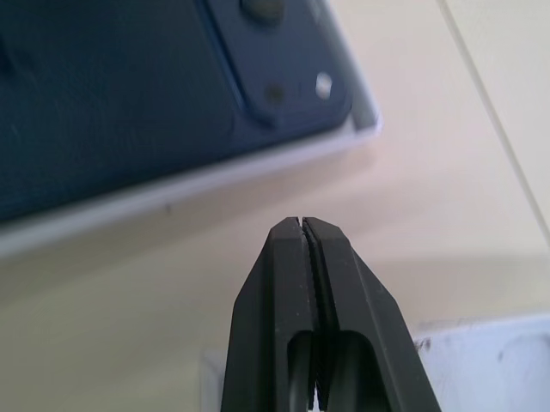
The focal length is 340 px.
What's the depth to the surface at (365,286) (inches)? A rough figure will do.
~3in
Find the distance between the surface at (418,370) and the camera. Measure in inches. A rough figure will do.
~2in
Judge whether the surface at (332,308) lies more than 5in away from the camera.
Nope
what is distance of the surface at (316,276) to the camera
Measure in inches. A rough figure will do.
~3in
